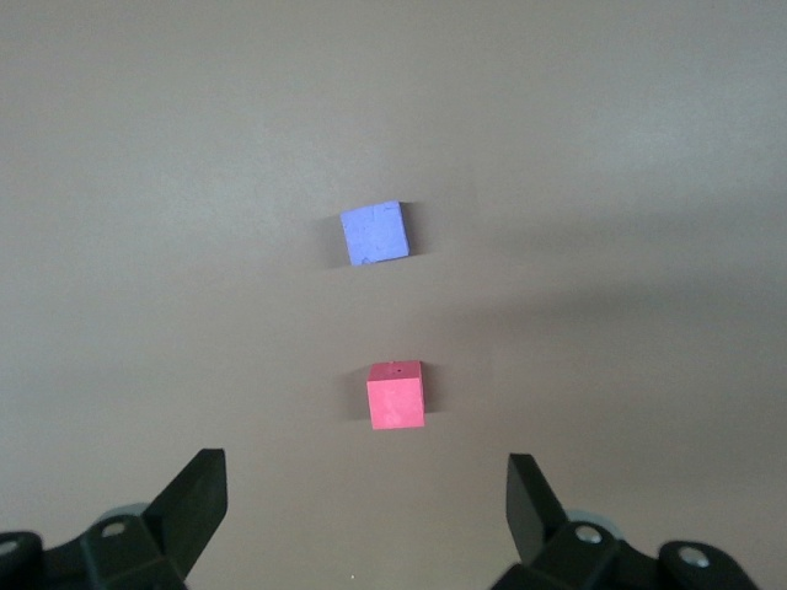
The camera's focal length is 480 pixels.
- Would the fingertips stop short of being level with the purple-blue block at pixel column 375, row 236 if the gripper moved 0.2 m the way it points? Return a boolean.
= True
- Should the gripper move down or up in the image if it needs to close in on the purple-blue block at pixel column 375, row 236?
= up
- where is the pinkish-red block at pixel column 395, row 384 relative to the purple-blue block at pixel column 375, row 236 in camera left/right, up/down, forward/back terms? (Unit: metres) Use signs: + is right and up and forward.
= +0.021, -0.162, +0.033
